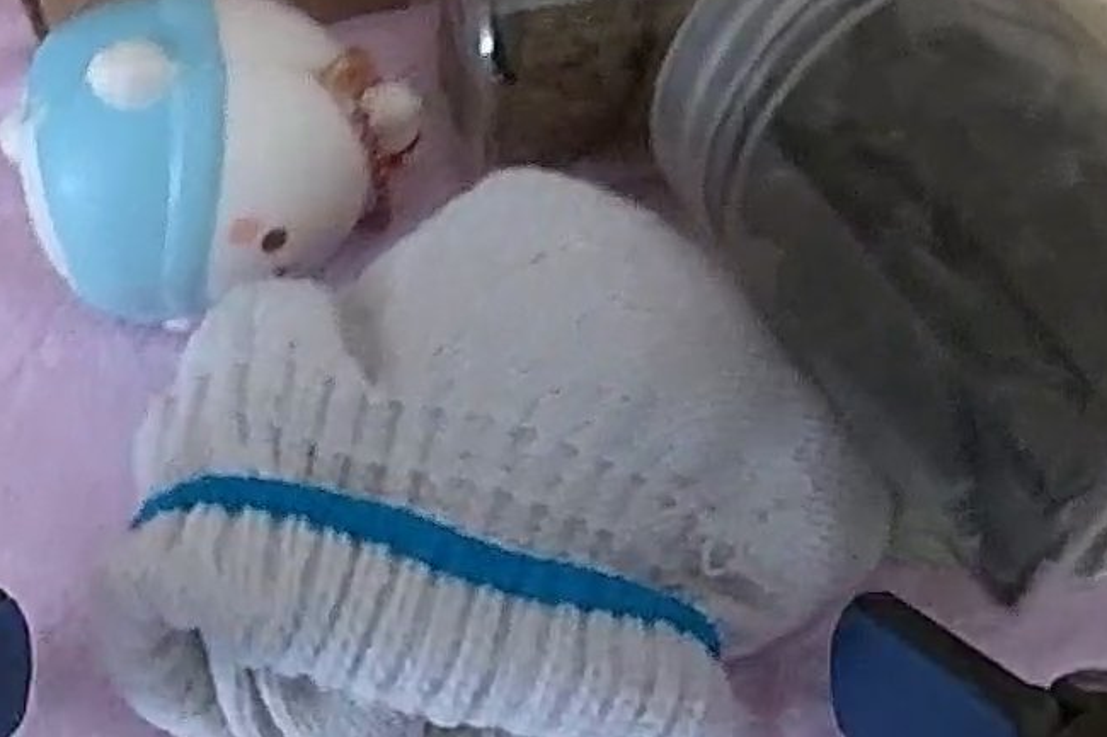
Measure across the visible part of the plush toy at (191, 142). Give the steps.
Actual size ≈ 4.8 cm
Edge pixels: (30, 212), (371, 65)
Apparent size = √((371 - 30)² + (212 - 65)²) = 371 px
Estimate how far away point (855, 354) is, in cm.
12.9
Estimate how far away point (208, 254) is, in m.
0.156
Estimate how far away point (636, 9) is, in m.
0.165
